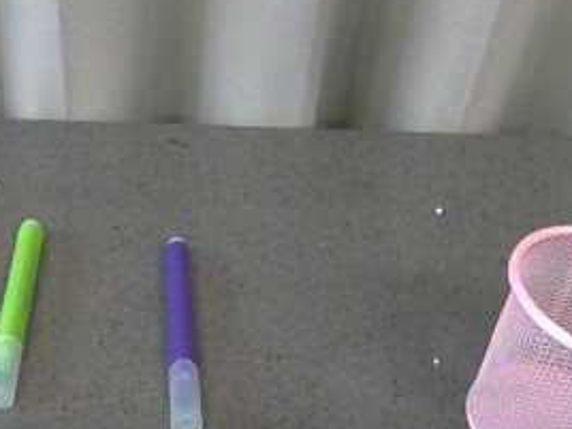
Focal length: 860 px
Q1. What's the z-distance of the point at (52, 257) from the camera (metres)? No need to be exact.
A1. 0.51 metres.

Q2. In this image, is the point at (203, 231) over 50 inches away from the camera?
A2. No.

